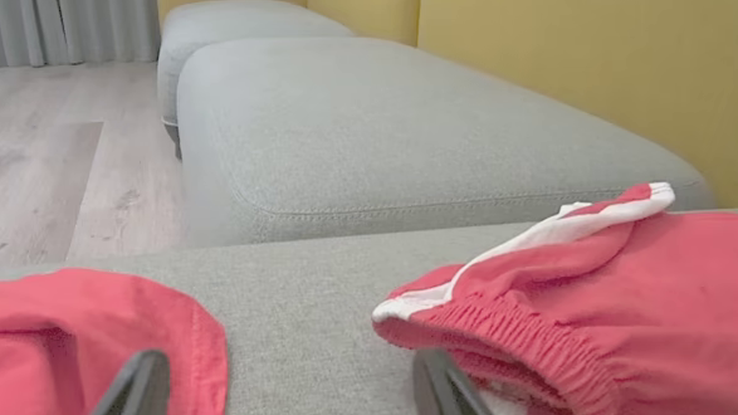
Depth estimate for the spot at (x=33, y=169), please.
66.5 in
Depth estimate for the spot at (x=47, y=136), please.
79.2 in
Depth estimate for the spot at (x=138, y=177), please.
64.5 in
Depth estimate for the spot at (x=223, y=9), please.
87.1 in
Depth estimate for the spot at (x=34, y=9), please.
125.8 in
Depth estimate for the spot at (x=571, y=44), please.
42.0 in
